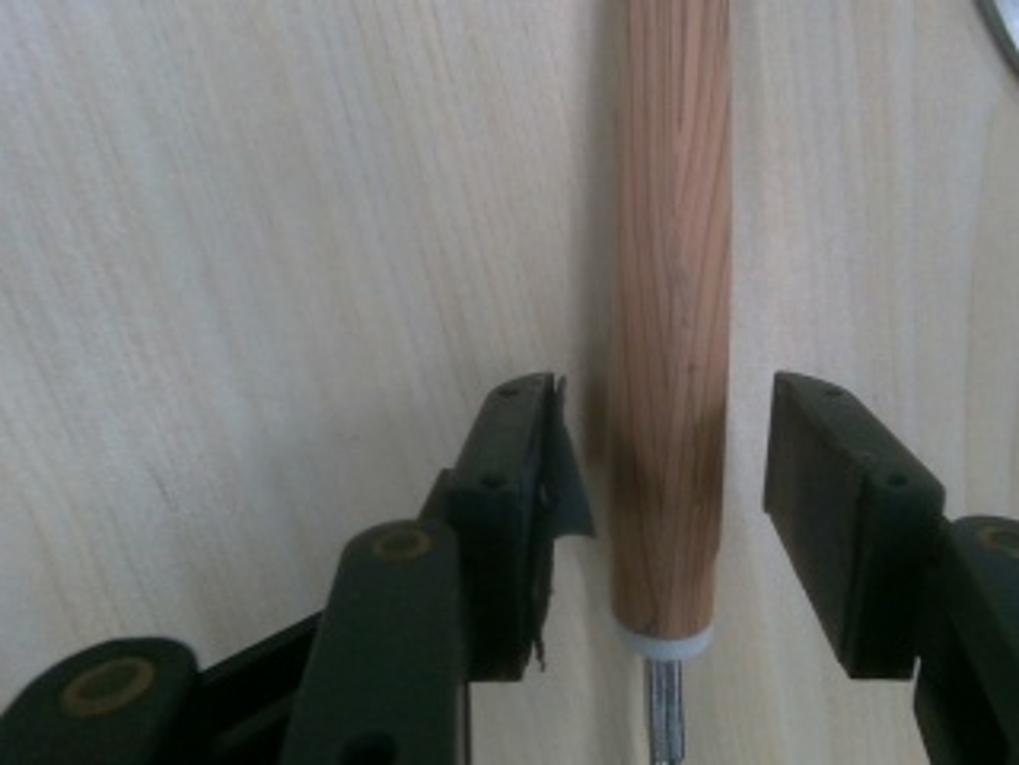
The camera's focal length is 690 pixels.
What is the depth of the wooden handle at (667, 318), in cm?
9.2
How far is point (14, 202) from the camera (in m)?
0.107
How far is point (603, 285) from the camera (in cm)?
12.2
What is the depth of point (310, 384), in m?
0.120
